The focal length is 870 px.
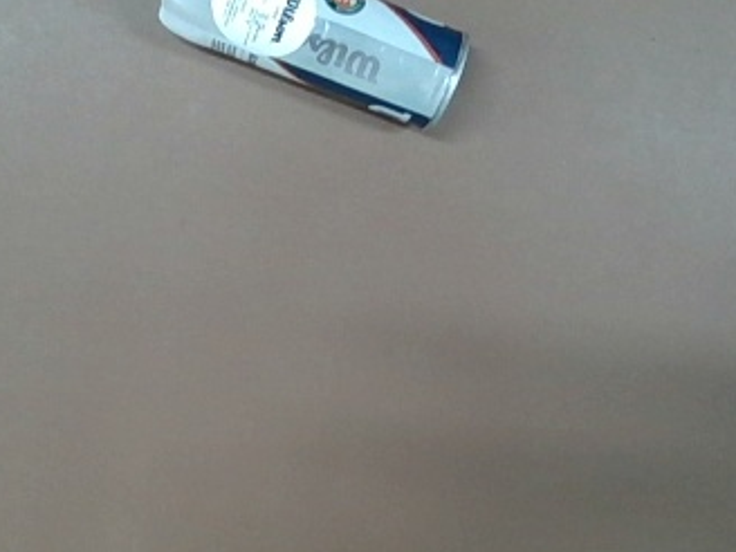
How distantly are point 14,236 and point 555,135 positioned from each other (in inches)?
16.94

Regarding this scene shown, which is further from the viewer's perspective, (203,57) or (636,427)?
(636,427)

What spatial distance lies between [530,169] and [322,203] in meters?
0.167

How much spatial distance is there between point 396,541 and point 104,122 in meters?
0.420

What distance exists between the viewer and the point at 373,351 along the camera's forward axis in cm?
71.0

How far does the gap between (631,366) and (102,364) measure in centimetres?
43.7

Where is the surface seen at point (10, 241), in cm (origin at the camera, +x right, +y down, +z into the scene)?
(-27.8, -2.7, 66.0)

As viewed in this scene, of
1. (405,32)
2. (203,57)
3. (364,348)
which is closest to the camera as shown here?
(405,32)

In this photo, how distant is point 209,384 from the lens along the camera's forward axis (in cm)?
69.6

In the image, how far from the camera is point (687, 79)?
0.711m

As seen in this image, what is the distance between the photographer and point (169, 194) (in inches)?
26.41

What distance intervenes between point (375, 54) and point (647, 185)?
25.9 centimetres

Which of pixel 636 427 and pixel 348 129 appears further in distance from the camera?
pixel 636 427

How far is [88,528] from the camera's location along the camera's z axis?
700mm

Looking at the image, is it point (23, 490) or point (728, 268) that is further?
point (728, 268)

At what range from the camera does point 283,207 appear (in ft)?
2.244

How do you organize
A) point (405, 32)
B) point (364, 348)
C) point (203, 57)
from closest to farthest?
point (405, 32)
point (203, 57)
point (364, 348)

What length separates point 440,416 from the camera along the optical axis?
725 millimetres

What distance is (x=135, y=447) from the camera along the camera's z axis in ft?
2.282

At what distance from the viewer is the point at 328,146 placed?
0.682m

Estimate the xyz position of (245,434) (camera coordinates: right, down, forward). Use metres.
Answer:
(-0.101, 0.130, 0.706)

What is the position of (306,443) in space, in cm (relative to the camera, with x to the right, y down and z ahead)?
(-5.2, 13.9, 71.4)

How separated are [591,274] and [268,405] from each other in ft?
0.932
